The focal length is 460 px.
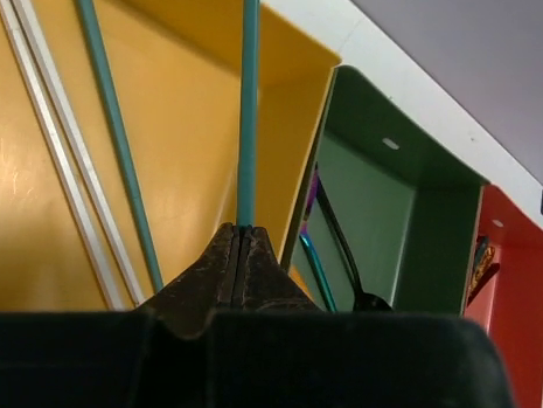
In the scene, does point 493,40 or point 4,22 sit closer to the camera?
point 4,22

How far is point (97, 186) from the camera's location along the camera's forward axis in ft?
0.711

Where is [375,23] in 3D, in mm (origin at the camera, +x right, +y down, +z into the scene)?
(85, -147, 370)

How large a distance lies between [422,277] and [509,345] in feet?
0.610

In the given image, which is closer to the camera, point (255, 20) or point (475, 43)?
point (255, 20)

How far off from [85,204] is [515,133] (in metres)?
0.458

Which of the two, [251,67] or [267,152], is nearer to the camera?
[251,67]

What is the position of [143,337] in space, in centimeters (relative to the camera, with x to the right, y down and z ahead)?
(-1.1, 1.1, 3.9)

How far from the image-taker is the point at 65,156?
0.685 feet

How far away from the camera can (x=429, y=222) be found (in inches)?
15.07

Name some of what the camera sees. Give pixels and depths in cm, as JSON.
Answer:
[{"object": "grey-green chopstick", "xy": [249, 76], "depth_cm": 16.2}]

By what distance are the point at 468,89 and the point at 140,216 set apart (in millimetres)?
343

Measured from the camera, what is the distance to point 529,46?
13.87 inches

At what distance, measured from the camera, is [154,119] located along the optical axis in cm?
24.0

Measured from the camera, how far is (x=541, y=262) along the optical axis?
1.588ft

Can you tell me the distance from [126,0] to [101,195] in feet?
0.327

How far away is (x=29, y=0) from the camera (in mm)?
195

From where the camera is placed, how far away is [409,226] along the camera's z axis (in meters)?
0.394
